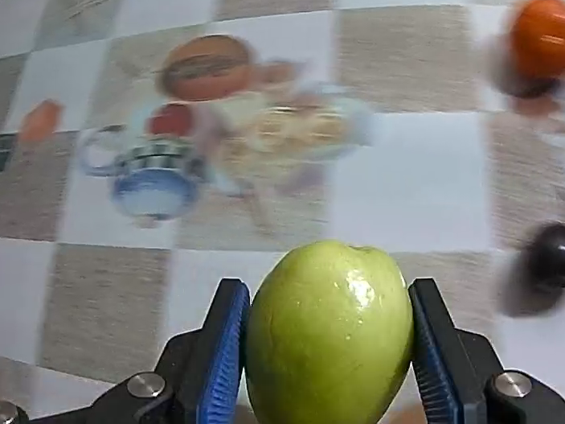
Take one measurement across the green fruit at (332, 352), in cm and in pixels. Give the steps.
Physical size ≈ 3.6 cm
Edges: (244, 352), (411, 352)
Size in the image = 411 - 244 = 167 px
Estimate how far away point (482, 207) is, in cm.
18.9
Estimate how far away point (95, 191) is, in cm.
22.3
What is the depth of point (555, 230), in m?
0.16
